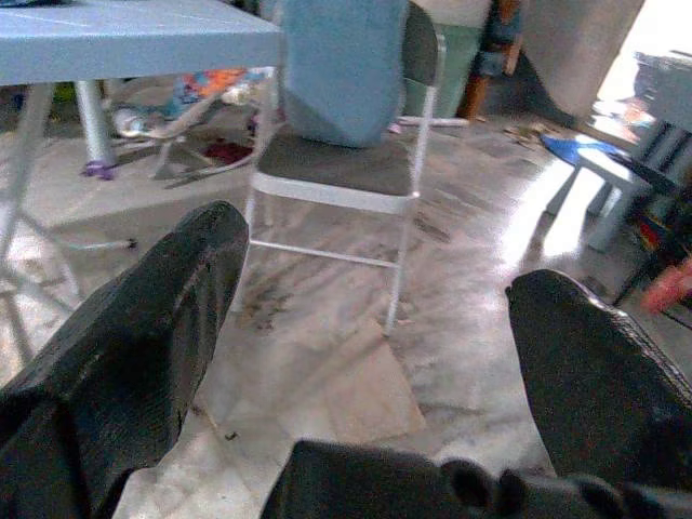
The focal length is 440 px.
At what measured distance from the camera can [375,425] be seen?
0.931 m

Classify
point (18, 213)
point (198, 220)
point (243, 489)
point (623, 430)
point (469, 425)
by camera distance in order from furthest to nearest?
point (469, 425), point (243, 489), point (18, 213), point (198, 220), point (623, 430)

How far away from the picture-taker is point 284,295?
3.909 feet

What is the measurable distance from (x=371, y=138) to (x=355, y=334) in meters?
0.491

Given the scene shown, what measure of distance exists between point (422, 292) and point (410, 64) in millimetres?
613

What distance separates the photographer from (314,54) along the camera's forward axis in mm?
1001

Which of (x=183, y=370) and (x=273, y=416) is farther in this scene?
(x=273, y=416)

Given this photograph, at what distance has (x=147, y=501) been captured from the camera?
2.531ft

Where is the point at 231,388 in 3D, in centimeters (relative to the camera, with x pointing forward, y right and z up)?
(95.4, -24.6, -28.9)

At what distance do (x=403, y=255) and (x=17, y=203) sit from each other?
75.9 centimetres

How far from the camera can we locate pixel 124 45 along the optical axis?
1.525 feet

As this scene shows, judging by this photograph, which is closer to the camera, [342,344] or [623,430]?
[623,430]

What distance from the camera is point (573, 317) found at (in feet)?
0.266

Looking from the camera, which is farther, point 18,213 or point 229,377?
point 229,377

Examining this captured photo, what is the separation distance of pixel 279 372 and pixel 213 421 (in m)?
0.175

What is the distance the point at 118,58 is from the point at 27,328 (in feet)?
2.606

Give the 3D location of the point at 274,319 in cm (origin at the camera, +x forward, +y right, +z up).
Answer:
(112.2, -18.1, -16.3)

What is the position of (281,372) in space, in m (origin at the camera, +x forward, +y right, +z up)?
(1.002, -0.144, -0.266)

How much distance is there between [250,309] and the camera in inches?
44.75

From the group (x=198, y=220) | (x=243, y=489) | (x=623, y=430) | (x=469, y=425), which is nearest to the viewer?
(x=623, y=430)

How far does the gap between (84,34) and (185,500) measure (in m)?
0.744

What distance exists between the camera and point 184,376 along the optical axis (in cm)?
6.8

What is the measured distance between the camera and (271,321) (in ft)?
3.666
